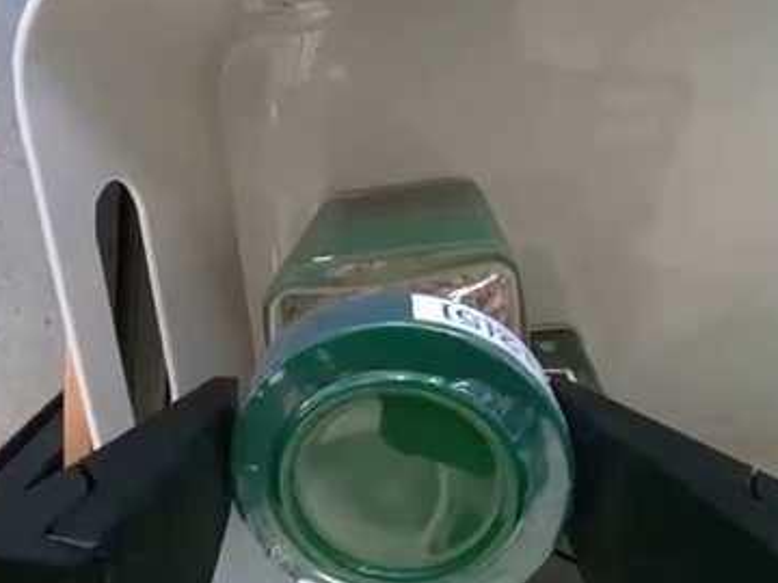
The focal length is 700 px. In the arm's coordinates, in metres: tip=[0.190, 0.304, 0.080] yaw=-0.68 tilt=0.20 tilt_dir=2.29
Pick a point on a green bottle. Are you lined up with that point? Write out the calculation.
Green bottle: pixel (405, 456)
Where the gripper would land: (388, 409)
Error right in the picture ≈ 0.005 m
Error up in the picture ≈ 0.005 m (measured in the arm's xy plane; from this camera angle, the point appears below the landing spot)
Picture right, in the arm's axes = (cos(yaw), sin(yaw)) = (cos(-0.68), sin(-0.68)) = (0.778, -0.629)
Picture up, in the arm's axes = (-sin(yaw), cos(yaw)) = (0.629, 0.778)
Move = error right * picture right + error up * picture up = 0.005 * (0.778, -0.629) + 0.005 * (0.629, 0.778) = (0.007, 0.001) m
Goal = tip + move = (0.190, 0.304) + (0.007, 0.001) = (0.197, 0.305) m
Length of the move = sqrt(0.007^2 + 0.001^2) = 0.007 m
Lined up (within 0.02 m)? 0.007 < 0.02, so yes
